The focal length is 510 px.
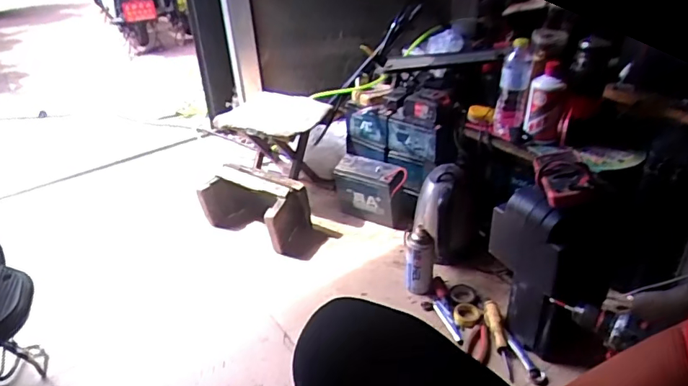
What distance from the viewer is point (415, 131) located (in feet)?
4.640

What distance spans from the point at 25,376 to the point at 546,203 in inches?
42.11

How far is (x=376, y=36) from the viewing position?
2.170 metres

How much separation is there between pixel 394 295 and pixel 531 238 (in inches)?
17.52

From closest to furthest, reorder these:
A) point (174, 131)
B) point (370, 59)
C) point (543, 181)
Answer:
1. point (543, 181)
2. point (370, 59)
3. point (174, 131)

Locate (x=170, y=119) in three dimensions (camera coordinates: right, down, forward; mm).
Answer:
(-793, -338, 2349)

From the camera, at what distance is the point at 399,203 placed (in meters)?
1.465

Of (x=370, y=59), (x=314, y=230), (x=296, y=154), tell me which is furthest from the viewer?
(x=370, y=59)

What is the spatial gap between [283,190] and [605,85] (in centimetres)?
84.6

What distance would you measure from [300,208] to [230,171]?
221 mm

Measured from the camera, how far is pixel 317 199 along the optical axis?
1.603m

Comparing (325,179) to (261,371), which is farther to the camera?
(325,179)

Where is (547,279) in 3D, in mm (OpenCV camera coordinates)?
(359, 153, 905)

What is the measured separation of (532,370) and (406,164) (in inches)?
24.54

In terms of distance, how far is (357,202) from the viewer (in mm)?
1502

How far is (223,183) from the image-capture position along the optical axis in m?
1.438

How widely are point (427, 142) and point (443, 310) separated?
456mm

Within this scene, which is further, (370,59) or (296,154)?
(370,59)

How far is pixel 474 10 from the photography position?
6.114ft

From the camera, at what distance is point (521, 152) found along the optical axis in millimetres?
1290

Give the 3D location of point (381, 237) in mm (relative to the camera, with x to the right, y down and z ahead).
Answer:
(107, 126, 1455)

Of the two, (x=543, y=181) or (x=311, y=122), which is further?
(x=311, y=122)

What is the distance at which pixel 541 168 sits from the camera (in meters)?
0.899
